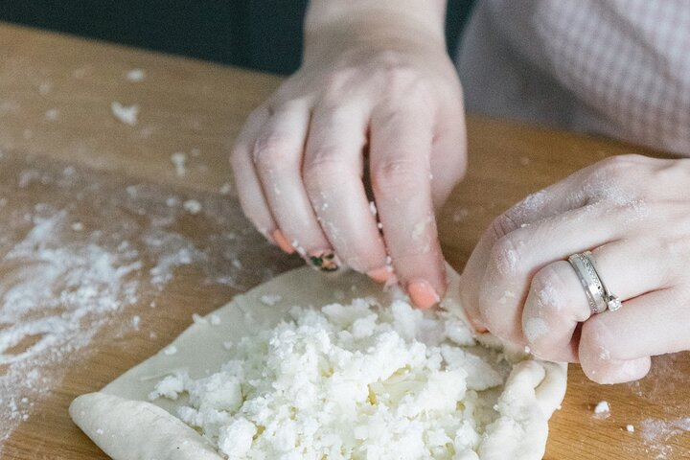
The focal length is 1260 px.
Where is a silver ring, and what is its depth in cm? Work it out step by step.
Pixel: (593, 284)
Edges: (576, 254), (610, 310)
Apparent size = √((610 − 576)² + (310 − 254)²) = 66 px
True size ≈ 1.9 cm
Depth = focal length × true size ÷ apparent size = 1260 × 1.9 ÷ 66 = 36.3 cm
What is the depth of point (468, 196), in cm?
49.0
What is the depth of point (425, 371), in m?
0.391
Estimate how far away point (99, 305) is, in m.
0.450
